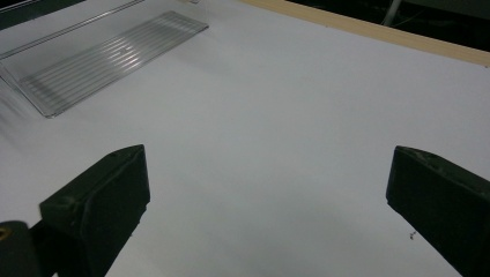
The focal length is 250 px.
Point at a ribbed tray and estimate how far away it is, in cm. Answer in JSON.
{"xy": [67, 82], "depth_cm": 29.9}
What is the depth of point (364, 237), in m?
0.18
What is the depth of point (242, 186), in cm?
20.5
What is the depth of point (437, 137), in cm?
23.3
